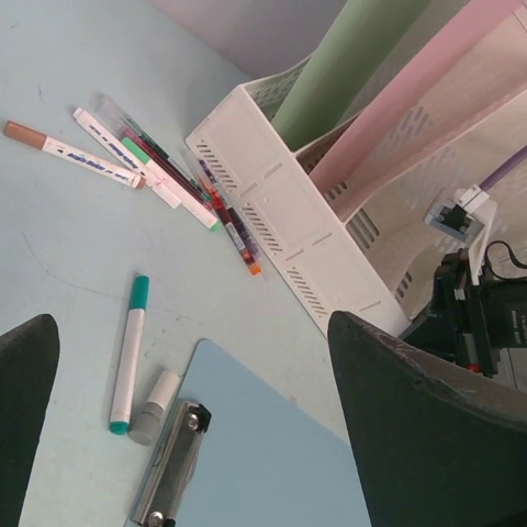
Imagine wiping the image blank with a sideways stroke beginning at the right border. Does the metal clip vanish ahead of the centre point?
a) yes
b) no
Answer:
b
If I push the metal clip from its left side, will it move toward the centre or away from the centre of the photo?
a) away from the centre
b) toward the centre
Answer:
b
